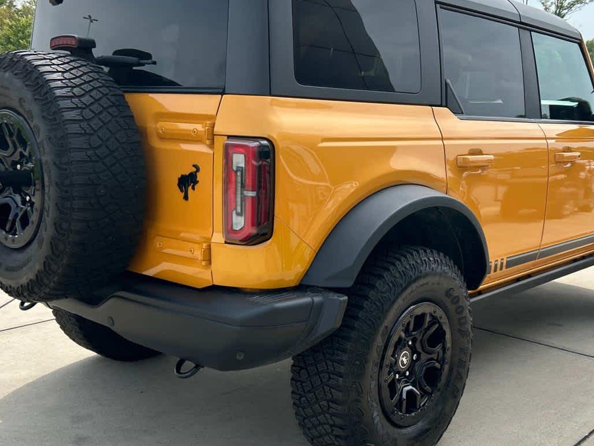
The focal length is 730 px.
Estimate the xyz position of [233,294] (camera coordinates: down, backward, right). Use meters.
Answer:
(0.24, -2.46, -0.22)

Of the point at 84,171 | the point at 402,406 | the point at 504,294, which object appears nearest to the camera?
the point at 84,171

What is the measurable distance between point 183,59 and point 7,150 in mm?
737

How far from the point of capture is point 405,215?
2.72 meters

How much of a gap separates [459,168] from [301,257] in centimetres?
103

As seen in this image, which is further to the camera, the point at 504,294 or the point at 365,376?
the point at 504,294

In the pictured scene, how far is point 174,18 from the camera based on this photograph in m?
2.70

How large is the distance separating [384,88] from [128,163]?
1.07 meters

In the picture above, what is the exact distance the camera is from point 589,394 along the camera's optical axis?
3771 millimetres

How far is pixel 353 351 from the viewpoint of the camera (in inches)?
103

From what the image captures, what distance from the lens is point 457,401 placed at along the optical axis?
3.09 m

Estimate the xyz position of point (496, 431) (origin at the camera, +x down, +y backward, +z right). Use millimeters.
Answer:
(966, -3327, 924)

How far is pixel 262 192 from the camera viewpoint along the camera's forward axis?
7.78ft

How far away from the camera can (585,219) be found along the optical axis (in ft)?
14.1

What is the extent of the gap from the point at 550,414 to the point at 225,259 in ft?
6.57

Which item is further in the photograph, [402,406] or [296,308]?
[402,406]

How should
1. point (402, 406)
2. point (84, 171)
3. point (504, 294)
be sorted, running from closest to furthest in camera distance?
1. point (84, 171)
2. point (402, 406)
3. point (504, 294)

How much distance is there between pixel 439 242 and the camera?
3208mm

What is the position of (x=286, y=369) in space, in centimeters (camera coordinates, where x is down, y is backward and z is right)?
(83, -409, -6)

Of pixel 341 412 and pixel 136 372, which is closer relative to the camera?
pixel 341 412

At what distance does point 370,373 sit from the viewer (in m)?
2.67

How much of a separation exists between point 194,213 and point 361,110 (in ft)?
2.47

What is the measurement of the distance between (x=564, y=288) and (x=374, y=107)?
12.9ft
